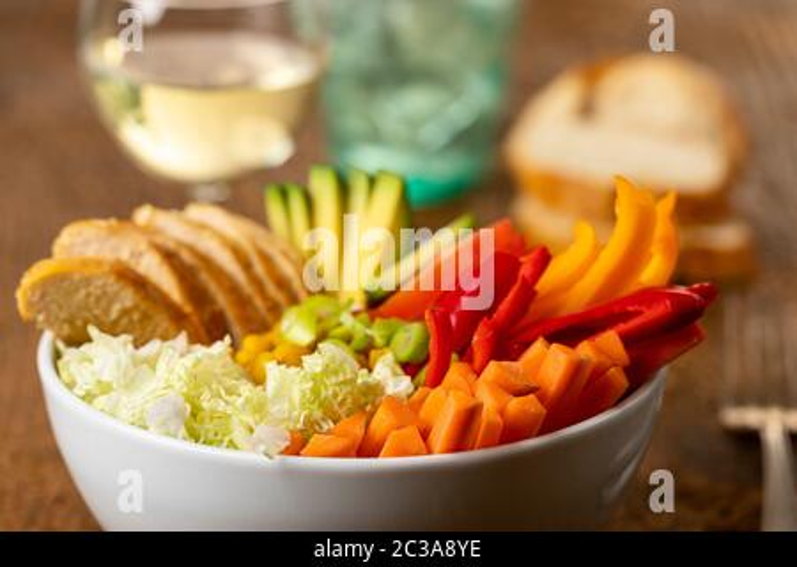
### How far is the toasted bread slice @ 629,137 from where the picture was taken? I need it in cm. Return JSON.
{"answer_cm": 100.9}

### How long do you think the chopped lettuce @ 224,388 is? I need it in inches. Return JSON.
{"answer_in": 3.5}

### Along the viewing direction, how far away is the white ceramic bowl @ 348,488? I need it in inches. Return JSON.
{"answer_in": 23.0}

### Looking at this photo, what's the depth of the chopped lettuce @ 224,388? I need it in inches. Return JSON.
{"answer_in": 23.9}

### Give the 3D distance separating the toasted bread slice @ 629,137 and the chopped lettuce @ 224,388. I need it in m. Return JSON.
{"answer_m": 0.434}

